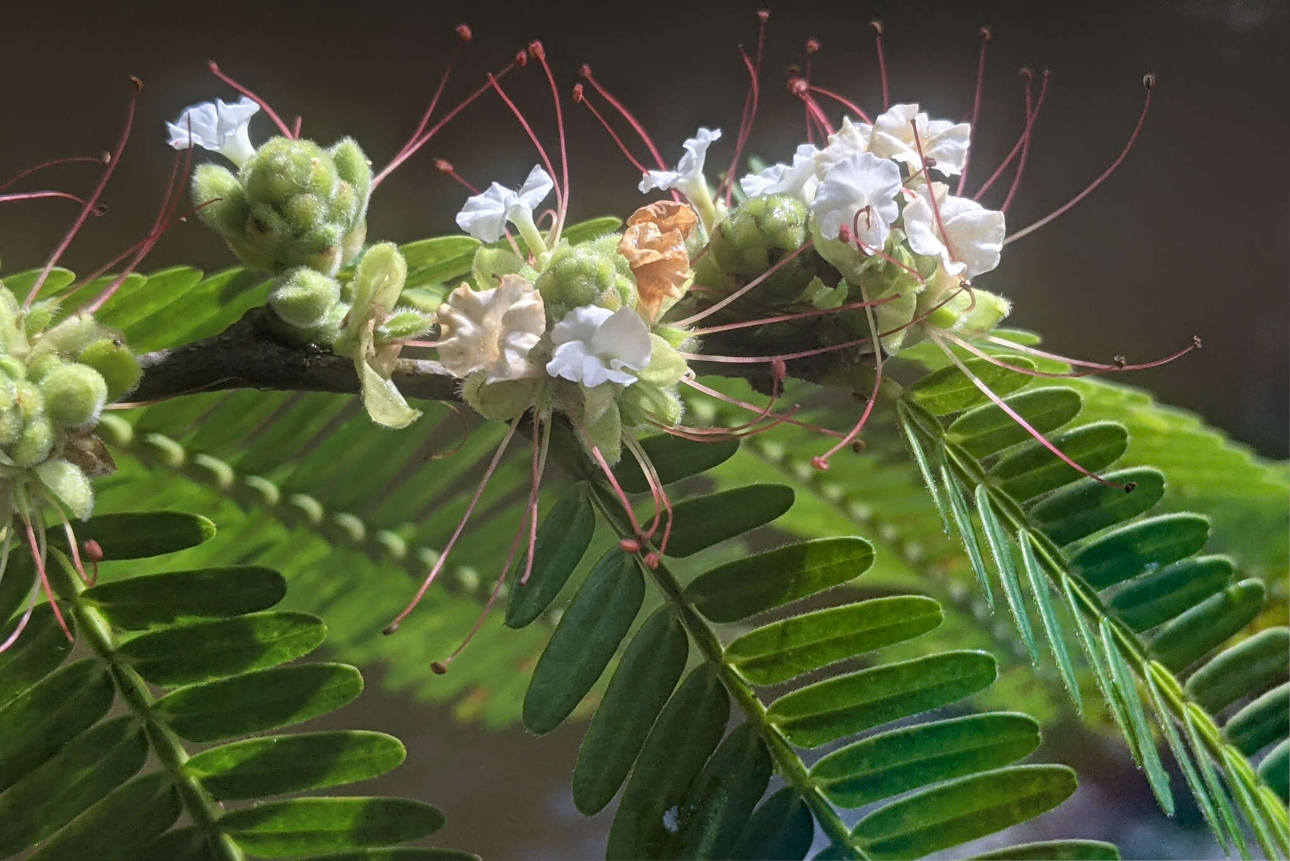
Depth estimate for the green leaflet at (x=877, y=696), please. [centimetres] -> 8.6 cm
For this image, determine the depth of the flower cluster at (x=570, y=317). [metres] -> 0.073 m
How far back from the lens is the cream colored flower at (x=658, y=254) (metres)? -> 0.078 m
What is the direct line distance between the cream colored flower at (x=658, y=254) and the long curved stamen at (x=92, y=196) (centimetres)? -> 4.2 cm
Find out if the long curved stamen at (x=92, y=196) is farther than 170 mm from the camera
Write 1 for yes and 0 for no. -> 0
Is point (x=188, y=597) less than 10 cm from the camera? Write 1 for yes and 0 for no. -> 1
